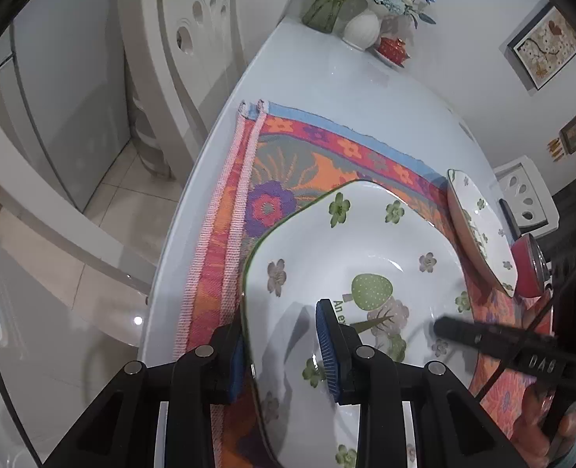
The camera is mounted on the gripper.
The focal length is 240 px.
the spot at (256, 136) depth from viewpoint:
18.6 cm
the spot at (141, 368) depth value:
6.1 cm
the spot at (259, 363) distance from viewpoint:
9.2 cm
